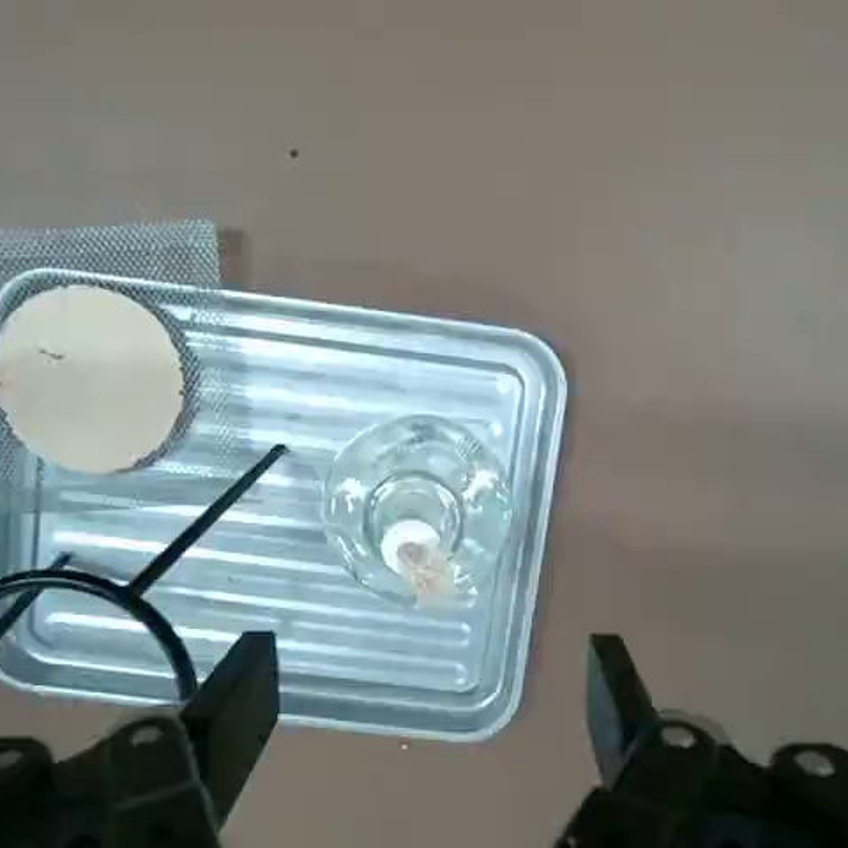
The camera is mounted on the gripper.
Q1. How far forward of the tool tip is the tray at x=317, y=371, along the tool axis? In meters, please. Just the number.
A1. 0.167

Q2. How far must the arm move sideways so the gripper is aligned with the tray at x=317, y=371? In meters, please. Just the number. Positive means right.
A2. -0.065

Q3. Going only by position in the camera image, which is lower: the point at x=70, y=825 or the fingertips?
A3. the point at x=70, y=825

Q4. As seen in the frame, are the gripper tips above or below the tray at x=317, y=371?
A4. below

